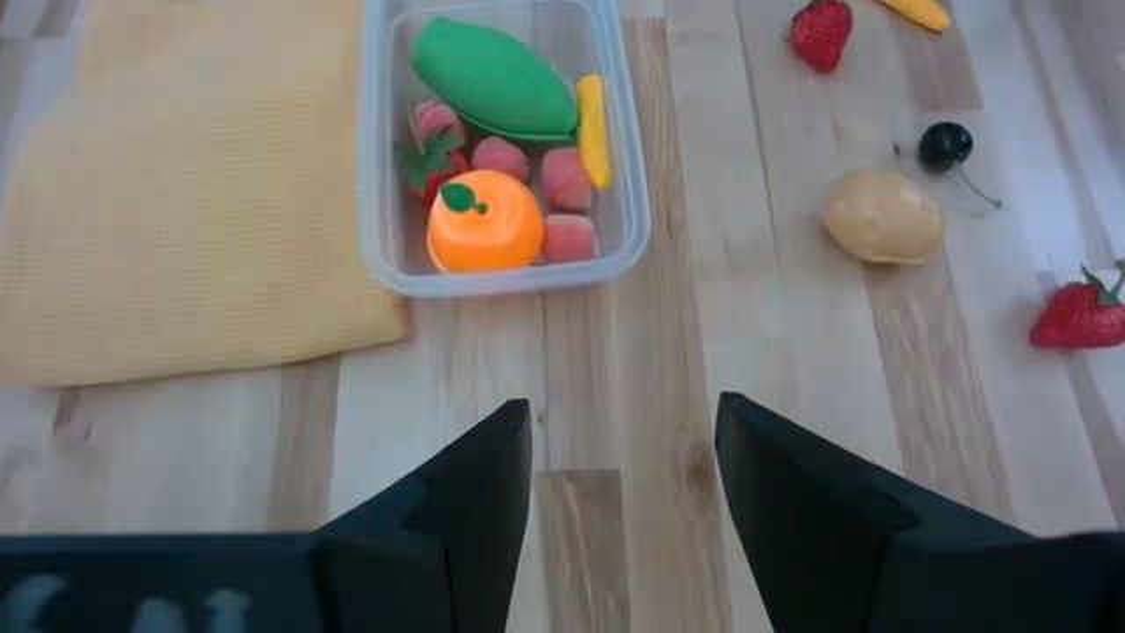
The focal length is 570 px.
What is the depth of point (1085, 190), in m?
0.307
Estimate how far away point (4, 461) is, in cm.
25.7
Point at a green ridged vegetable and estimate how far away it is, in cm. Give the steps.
Pixel: (496, 78)
Edges: (416, 36), (576, 128)
Apparent size = √((576 − 416)² + (128 − 36)²) = 185 px
Real size ≈ 9.1 cm
Depth = focal length × real size / apparent size = 570 × 9.1 / 185 = 28.0 cm
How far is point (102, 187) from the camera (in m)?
0.268
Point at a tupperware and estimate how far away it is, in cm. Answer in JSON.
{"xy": [626, 210], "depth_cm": 24.9}
